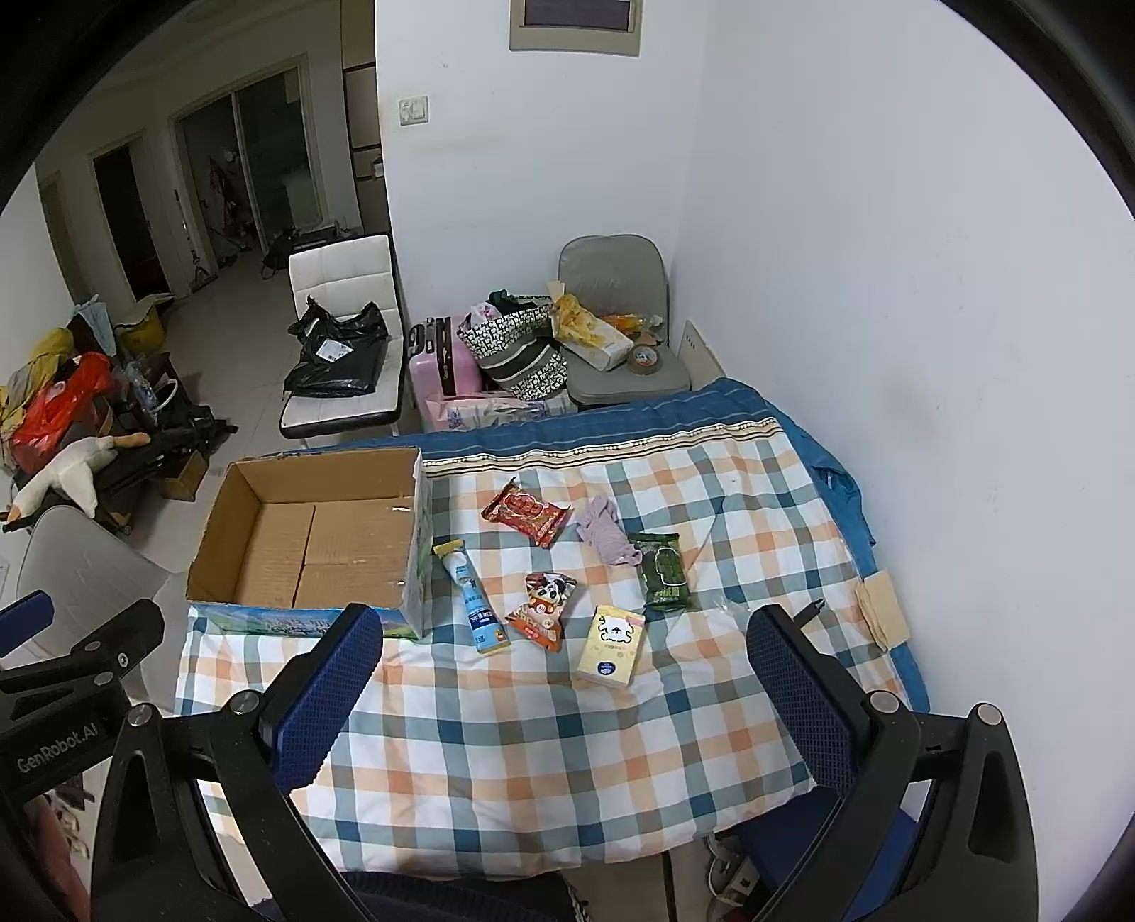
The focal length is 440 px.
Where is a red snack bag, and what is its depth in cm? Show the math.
Pixel: (525, 511)
Edge pixels: (493, 496), (561, 532)
Apparent span = √((561 - 493)² + (532 - 496)²) = 77 px
Actual span ≈ 11.8 cm
Depth = focal length × actual span / apparent span = 440 × 11.8 / 77 = 67.4 cm
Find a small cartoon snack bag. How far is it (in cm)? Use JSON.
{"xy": [546, 603], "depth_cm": 54.9}
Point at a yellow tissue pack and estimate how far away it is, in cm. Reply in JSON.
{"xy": [609, 644], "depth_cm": 51.7}
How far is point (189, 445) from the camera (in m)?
1.516
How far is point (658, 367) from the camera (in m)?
1.435
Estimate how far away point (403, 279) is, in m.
1.407
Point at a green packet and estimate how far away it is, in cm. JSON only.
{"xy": [661, 571], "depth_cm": 57.8}
